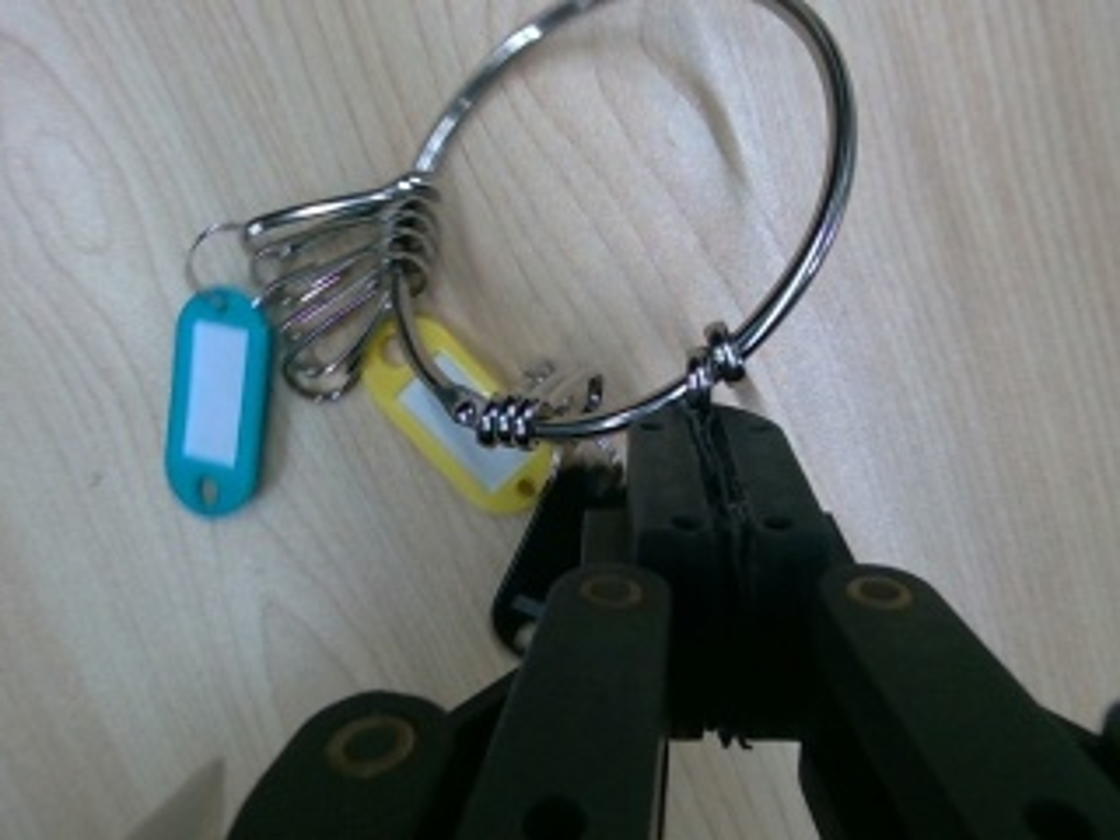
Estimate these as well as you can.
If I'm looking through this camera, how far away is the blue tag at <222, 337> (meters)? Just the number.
0.144
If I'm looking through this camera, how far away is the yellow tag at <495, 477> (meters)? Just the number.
0.155
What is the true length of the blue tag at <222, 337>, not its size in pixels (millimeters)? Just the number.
44
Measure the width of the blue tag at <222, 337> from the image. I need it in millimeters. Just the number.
17
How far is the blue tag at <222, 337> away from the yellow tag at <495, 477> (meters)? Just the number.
0.058
